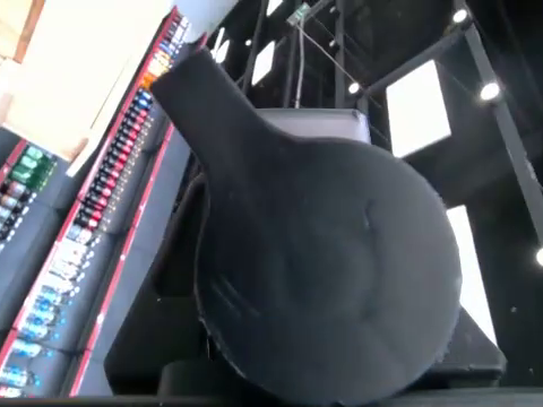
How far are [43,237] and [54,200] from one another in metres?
0.261

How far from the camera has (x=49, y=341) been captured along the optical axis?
1.981 meters

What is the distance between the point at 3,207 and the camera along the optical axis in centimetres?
204.7

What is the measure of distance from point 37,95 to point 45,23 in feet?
0.596

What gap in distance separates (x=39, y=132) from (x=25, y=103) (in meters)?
0.079

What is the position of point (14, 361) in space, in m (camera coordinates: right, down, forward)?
(-1.349, 0.830, 1.825)

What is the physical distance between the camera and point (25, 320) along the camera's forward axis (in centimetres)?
192.6

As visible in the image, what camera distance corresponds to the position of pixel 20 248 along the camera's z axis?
2.051 metres

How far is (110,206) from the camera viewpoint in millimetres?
2551

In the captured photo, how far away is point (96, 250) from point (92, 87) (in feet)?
6.346

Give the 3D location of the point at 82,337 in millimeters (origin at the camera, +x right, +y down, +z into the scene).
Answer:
(-1129, 799, 2112)

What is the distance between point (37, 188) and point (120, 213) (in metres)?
0.563

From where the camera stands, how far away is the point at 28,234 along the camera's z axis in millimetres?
2103

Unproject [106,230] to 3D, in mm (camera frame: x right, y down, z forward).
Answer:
(-1139, 182, 2469)

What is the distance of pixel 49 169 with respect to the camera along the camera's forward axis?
231.4cm

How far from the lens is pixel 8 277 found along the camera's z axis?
77.07 inches

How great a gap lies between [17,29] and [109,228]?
2081 mm

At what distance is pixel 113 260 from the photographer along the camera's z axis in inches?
94.47
